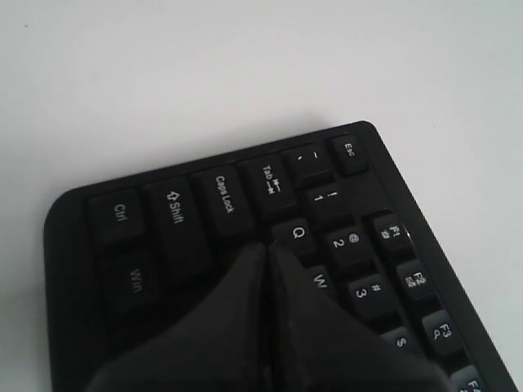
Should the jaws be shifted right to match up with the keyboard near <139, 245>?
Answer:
no
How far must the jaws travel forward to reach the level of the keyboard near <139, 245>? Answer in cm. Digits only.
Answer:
2.2
